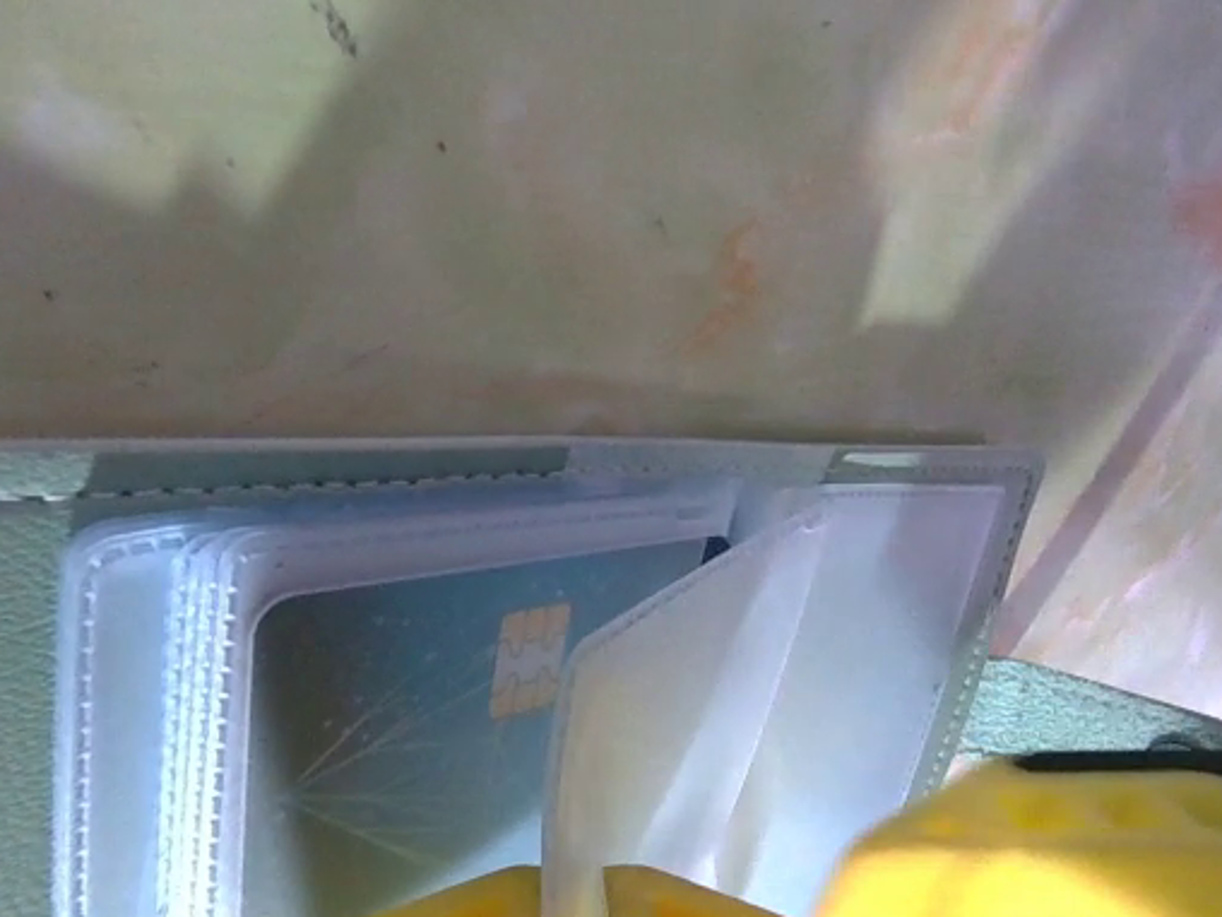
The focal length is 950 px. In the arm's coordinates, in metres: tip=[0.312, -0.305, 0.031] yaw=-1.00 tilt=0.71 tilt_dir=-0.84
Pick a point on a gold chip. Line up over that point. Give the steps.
Gold chip: at (530, 660)
Where the gripper would land: (559, 839)
Offset right in the image ≈ -0.001 m
Offset up in the image ≈ 0.019 m
Image right, in the arm's axes = (cos(yaw), sin(yaw)) = (cos(-1.00), sin(-1.00)) = (0.540, -0.841)
Image up, in the arm's axes = (-sin(yaw), cos(yaw)) = (0.841, 0.540)
Move = offset right × image right + offset up × image up = -0.001 × (0.540, -0.841) + 0.019 × (0.841, 0.540) = (0.015, 0.011) m
New position = tip + move = (0.312, -0.305) + (0.015, 0.011) = (0.327, -0.294) m
Distance to move = √(0.015² + 0.011²) = 0.019 m
Lined up before moving (within 0.02 m)? 0.019 < 0.02, so yes
